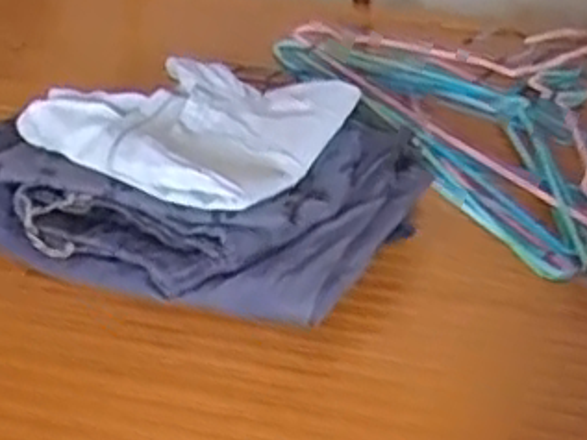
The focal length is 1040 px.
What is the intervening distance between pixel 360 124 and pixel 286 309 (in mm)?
182

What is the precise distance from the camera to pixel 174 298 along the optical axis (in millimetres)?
639

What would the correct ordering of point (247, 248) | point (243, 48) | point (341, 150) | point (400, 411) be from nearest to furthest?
point (400, 411) < point (247, 248) < point (341, 150) < point (243, 48)

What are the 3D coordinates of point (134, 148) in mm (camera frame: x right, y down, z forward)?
(-102, -46, 671)

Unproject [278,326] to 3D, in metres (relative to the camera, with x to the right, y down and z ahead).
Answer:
(-0.009, 0.065, 0.631)

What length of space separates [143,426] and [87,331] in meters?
0.094

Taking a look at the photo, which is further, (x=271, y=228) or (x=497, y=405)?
(x=271, y=228)

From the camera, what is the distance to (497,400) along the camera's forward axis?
0.588 m

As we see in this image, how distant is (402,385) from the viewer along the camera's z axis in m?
0.592

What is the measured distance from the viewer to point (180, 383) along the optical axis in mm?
595

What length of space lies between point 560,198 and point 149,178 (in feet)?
0.969

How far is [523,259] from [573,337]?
0.265 ft

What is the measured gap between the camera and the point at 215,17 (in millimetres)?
1203

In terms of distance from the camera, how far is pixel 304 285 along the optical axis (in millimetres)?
625

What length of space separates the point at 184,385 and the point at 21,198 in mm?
192

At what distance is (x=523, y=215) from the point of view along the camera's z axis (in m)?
0.741

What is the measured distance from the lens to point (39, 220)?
69.1 cm

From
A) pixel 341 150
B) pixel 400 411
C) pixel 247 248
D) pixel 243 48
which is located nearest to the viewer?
pixel 400 411

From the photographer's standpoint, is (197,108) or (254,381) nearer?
(254,381)

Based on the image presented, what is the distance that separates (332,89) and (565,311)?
8.94 inches

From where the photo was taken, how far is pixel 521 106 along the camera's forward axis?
0.872 m

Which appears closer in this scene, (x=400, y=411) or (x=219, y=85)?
(x=400, y=411)

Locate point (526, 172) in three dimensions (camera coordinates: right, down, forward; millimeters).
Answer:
(177, -36, 784)
